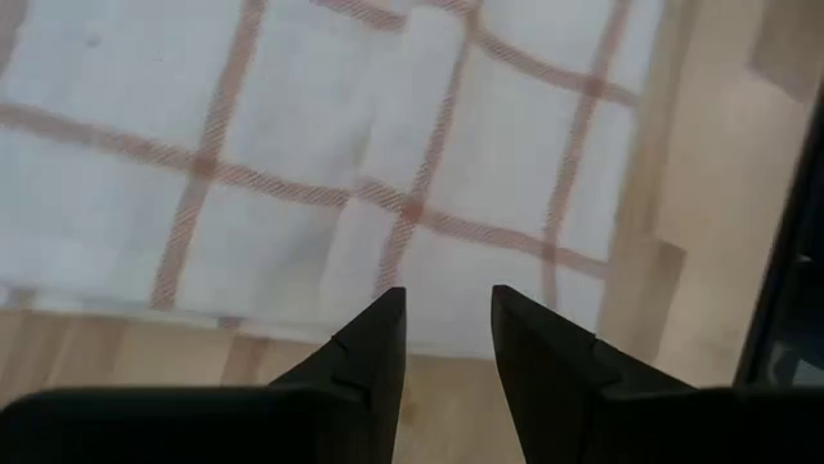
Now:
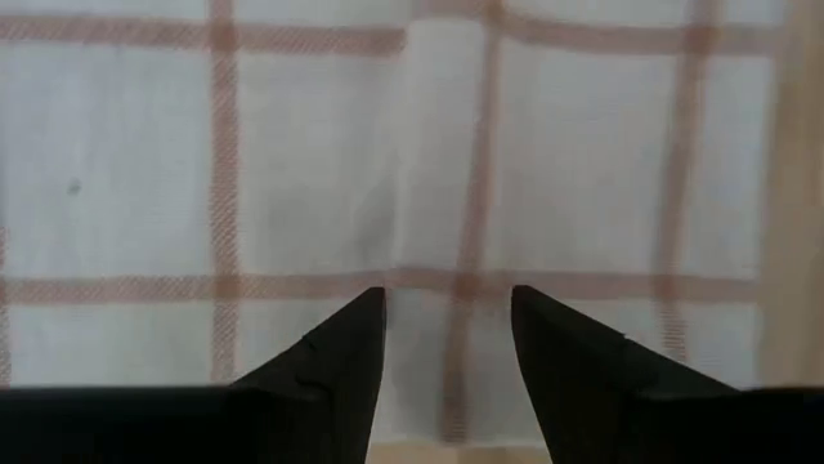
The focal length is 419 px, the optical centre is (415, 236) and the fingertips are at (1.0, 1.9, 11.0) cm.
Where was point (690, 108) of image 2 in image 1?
[582, 132]
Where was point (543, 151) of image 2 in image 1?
[483, 134]
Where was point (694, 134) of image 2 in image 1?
[582, 150]
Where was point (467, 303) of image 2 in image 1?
[409, 225]
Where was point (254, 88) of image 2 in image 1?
[279, 16]
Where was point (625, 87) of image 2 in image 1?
[543, 104]
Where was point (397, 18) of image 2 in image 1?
[401, 3]
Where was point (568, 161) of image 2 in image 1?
[498, 146]
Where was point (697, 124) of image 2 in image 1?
[585, 143]
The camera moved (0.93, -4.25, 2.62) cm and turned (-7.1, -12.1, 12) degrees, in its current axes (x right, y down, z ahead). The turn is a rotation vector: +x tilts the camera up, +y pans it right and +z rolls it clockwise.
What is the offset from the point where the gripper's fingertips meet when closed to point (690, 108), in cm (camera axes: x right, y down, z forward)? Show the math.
Match in image 1: (582, 132)
Lens distortion: small
With the camera's turn undone = (582, 132) rotated by (7.1, 12.1, -12) degrees = (670, 11)
Shift in y = 11 - 108 = -97 px
Pixels from centre = 11 - 236 = -225 px
Depth = (focal length · move down - pixels from centre · move ahead) / shift = (419 · (-4.25) - (-225) · 2.62) / (-97) = (-1780.75 - (-589.5)) / (-97) = -1191.25 / (-97) = 12.3 cm
Right of the camera = (x - centre x) · depth / focal length = (690 - 415) · 12.3 / 419 = 8.1 cm
Down from the camera = (y - centre y) · depth / focal length = (108 - 236) · 12.3 / 419 = -3.8 cm
From the fingertips = (right, down, depth) - fingertips = (8.1, -3.8, 12.3) - (1.0, 1.9, 11.0) = (7.1, -5.7, 1.3) cm
Between the fingers? no
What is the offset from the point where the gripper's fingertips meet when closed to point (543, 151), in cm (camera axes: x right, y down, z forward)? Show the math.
Match in image 1: (483, 134)
Lens distortion: small
With the camera's turn undone = (483, 134) rotated by (7.1, 12.1, -12) degrees = (552, 47)
Shift in y = 47 - 151 = -104 px
Pixels from centre = 47 - 236 = -189 px
Depth = (focal length · move down - pixels from centre · move ahead) / shift = (419 · (-4.25) - (-189) · 2.62) / (-104) = (-1780.75 - (-495.18)) / (-104) = -1285.57 / (-104) = 12.4 cm
Right of the camera = (x - centre x) · depth / focal length = (543 - 415) · 12.4 / 419 = 3.8 cm
Down from the camera = (y - centre y) · depth / focal length = (151 - 236) · 12.4 / 419 = -2.5 cm
From the fingertips = (right, down, depth) - fingertips = (3.8, -2.5, 12.4) - (1.0, 1.9, 11.0) = (2.8, -4.4, 1.4) cm
Between the fingers? no
